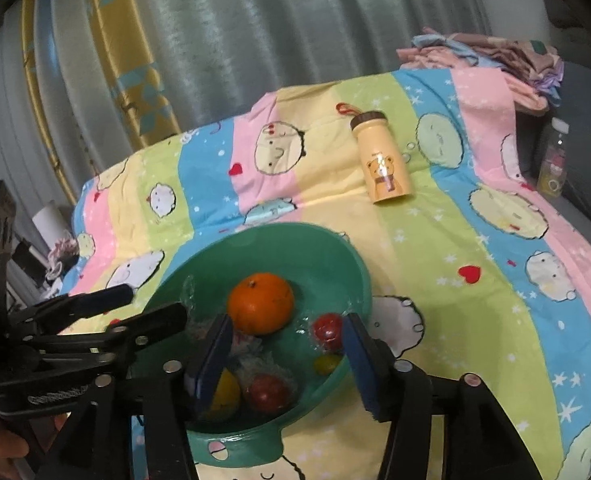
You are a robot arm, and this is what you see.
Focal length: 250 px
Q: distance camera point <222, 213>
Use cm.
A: 48.0cm.
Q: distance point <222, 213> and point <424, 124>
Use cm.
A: Close to 42.4cm.
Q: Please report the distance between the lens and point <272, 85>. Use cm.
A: About 73.3cm from the camera.
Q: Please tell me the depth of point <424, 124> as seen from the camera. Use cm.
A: It's 37.0cm away.
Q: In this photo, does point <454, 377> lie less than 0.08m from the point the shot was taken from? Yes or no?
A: no
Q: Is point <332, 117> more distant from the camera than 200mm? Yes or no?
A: yes
